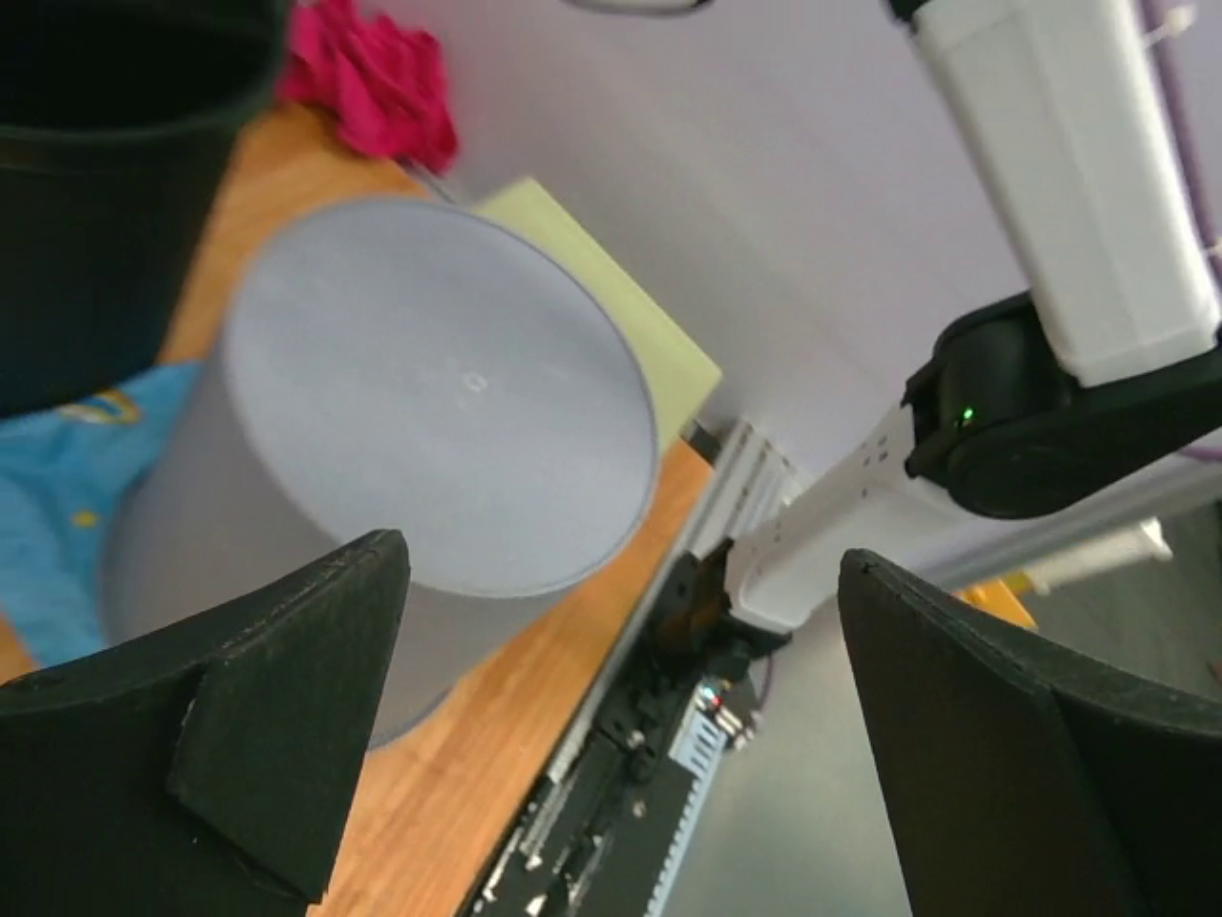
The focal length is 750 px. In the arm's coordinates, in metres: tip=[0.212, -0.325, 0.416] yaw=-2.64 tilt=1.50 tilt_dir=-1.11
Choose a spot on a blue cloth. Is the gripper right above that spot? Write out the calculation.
Blue cloth: pixel (67, 478)
Spot straight below the gripper: (406, 716)
Gap right in the picture ~ -0.163 m
Gap up in the picture ~ 0.170 m
Picture right, in the arm's axes = (cos(yaw), sin(yaw)) = (cos(-2.64), sin(-2.64)) = (-0.877, -0.481)
Picture up, in the arm's axes = (-sin(yaw), cos(yaw)) = (0.481, -0.877)
Move = gap right * picture right + gap up * picture up = -0.163 * (-0.877, -0.481) + 0.170 * (0.481, -0.877) = (0.225, -0.071) m
New position = tip + move = (0.212, -0.325) + (0.225, -0.071) = (0.437, -0.396) m
Length of the move = sqrt(0.225**2 + (-0.071)**2) = 0.236 m
Lined up (within 0.02 m)? 0.236 >= 0.02, so no
